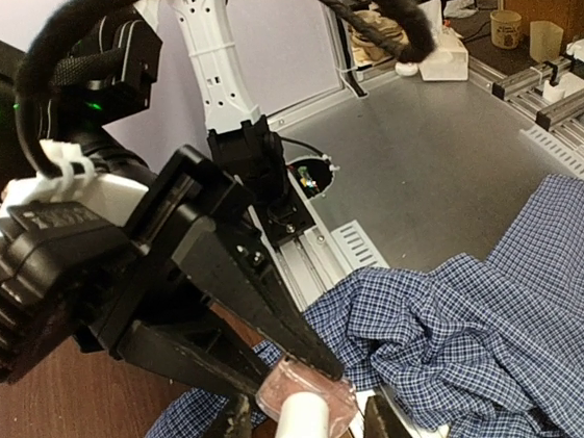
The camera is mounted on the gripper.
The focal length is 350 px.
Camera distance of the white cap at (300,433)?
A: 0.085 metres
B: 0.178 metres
A
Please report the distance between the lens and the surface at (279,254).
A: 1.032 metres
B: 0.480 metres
B
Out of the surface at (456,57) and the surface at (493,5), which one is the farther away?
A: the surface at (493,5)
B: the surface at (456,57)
A
